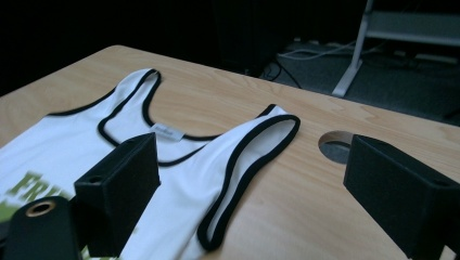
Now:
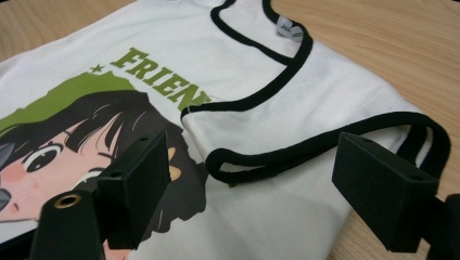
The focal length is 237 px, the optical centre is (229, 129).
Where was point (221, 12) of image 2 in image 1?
[107, 122]
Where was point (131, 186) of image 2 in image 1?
on the gripper
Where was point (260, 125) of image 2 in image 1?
hidden
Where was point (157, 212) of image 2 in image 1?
out of view
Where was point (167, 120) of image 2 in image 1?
hidden
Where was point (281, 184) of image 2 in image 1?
out of view
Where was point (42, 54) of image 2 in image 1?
out of view
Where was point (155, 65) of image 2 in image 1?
[47, 185]
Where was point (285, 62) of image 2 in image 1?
hidden
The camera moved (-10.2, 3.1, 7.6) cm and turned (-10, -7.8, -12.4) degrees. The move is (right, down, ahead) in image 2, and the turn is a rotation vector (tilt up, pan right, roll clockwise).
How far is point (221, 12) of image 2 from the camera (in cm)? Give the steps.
Match in image 1: (107, 122)
Lens distortion: small
Without the rotation = (107, 122) rotated by (10, 7.8, 12.4) degrees = (151, 60)
Disparity in x = 151 - 221 = -70 px
Pixels from centre = 151 - 229 = -78 px
Depth = (focal length · move right - pixels from centre · move ahead) / disparity = (237 · (-10.2) - (-78) · 7.6) / (-70) = (-2417.4 - (-592.8)) / (-70) = -1824.6 / (-70) = 26.1 cm
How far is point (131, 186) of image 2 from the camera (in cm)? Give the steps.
Match in image 1: it moves with the camera, so can't triangulate
Estimated depth ≈ 6.5 cm
